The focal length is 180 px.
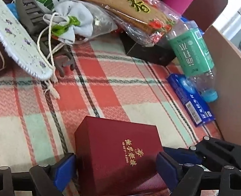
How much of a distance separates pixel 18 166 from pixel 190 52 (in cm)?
30.0

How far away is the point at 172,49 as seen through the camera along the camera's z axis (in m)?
0.326

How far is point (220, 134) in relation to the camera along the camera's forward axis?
1.056ft

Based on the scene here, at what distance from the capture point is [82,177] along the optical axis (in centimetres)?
13.6

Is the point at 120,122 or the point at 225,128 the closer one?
the point at 120,122

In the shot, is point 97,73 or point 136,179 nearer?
point 136,179

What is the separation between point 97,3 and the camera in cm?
24.7

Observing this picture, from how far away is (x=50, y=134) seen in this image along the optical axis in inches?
6.33

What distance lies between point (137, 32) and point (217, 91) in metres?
0.207

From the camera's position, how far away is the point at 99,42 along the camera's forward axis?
1.007ft

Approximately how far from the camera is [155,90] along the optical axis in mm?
298

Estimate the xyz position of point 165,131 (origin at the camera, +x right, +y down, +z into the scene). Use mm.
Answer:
(62, 45, 246)

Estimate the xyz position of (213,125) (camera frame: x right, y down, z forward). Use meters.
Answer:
(0.186, 0.051, 0.330)

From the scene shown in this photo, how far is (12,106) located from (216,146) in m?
0.226

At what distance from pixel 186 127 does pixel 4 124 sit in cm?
25.1

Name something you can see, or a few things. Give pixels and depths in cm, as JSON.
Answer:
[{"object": "red box", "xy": [117, 157], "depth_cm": 13.6}]

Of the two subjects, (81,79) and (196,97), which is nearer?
(81,79)

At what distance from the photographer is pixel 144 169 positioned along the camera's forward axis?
5.57 inches
